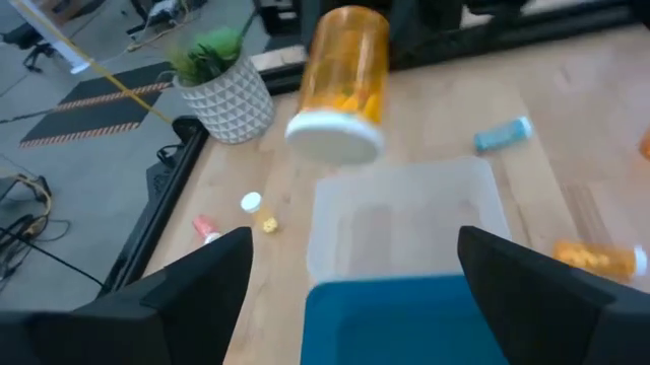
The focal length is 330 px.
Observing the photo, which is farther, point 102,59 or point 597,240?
point 102,59

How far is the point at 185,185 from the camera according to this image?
1.836 ft

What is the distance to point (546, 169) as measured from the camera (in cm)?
37.9

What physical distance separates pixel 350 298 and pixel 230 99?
1.199 ft

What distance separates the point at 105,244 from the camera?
183.6 cm

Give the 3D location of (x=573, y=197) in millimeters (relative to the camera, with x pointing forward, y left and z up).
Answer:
(349, -264, -13)

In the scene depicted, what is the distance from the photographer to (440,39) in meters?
0.568

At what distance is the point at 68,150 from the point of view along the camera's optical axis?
2.682m

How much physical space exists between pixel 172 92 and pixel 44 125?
1.488 meters

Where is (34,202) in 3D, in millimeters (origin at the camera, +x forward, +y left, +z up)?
(2316, 2091, -121)

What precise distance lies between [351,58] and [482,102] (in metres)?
0.403

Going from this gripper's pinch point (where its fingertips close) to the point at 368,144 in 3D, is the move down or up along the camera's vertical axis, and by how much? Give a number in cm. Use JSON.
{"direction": "up", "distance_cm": 3.7}

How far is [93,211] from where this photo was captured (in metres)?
2.061

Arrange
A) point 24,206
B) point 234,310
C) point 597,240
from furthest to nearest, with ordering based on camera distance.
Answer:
point 24,206
point 597,240
point 234,310

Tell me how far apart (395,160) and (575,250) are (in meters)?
0.228

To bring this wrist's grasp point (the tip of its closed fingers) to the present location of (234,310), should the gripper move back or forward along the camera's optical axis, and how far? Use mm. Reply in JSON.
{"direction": "back", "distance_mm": 18}

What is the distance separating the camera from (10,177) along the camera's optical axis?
2.402m

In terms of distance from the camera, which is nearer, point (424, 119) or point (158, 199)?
point (424, 119)

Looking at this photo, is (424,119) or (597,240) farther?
(424,119)

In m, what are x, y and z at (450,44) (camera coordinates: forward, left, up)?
(0.549, -0.206, 0.238)

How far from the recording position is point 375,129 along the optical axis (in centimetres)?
13.9

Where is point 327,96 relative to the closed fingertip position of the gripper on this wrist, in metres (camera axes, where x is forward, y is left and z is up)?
(0.026, 0.010, 0.056)

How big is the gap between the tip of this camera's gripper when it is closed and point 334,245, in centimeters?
29.5

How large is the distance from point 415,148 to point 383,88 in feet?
1.063

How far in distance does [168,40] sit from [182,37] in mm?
237

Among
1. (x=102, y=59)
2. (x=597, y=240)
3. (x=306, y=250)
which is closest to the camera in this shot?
(x=597, y=240)

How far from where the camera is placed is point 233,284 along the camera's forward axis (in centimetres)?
9.0
